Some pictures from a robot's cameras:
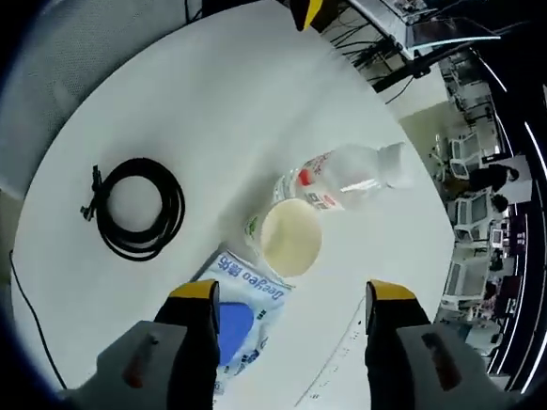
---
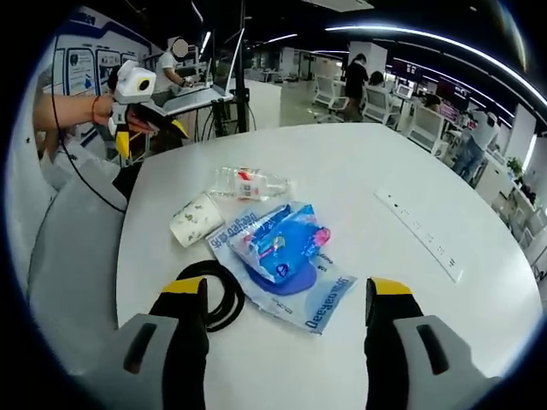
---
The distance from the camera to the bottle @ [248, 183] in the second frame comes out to 32.3cm.
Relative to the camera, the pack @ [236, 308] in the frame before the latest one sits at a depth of 21.5cm.
